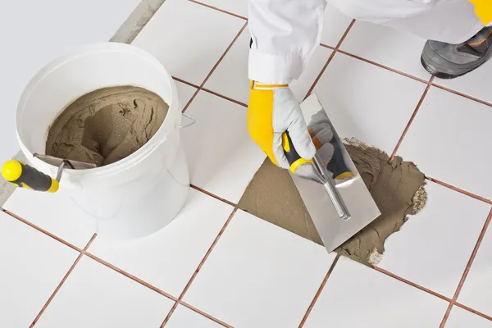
I want to know how far the white plastic bucket at (129, 177) is from the bucket rim at (89, 52). Answer in feet.
Answer:
Roughly 0.9 ft.
From where this photo was taken, how far away is the white plastic bucket at (129, 177)? Answer in feet.
Answer:
Roughly 4.1 ft.
Distance of the black and yellow trowel grip at (293, 153) relative to the notched trowel at (330, 181)? Answer in feet.
Answer:
Roughly 0.3 ft.
How far from the camera would you say the notched trowel at (330, 181) is? Answer in feet.
Answer:
Roughly 4.5 ft.
Can you tell how far the black and yellow trowel grip at (293, 153) is from the camera? Answer in feet.
Answer:
Roughly 4.4 ft.
How far apart, point to point, are the spot at pixel (216, 265) and the yellow work glove at (277, 121)? Answer in feet.
Answer:
Roughly 1.0 ft.
